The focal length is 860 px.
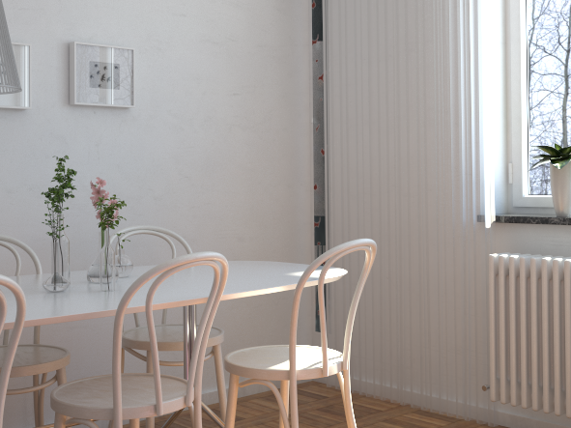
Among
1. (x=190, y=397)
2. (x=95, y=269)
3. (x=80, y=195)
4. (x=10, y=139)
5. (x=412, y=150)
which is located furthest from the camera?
(x=412, y=150)

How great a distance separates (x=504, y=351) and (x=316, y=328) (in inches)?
52.7

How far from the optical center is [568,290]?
11.2 feet

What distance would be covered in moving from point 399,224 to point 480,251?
0.46 meters

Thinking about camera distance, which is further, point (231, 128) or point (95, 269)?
point (231, 128)

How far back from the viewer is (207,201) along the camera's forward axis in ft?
13.9

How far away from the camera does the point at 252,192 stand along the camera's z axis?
444 centimetres

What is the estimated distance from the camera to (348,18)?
172 inches

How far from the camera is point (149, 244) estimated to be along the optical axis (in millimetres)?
4009

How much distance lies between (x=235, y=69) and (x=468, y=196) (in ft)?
4.41

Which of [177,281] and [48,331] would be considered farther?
[48,331]

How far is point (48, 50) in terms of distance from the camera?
11.9 ft

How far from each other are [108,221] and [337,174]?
1.84m

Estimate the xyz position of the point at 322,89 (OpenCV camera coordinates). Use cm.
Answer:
(20, -68, 464)

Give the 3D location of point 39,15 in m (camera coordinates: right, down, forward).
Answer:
(-1.05, -0.84, 3.59)

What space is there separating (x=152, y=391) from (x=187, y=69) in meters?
2.08

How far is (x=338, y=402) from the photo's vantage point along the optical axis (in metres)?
4.29

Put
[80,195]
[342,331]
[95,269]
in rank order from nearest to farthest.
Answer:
[95,269]
[80,195]
[342,331]

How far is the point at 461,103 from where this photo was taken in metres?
3.91

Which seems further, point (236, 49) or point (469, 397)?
point (236, 49)

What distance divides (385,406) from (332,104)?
154cm

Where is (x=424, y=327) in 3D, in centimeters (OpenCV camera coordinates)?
(66, 53, 410)

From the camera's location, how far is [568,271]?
340cm
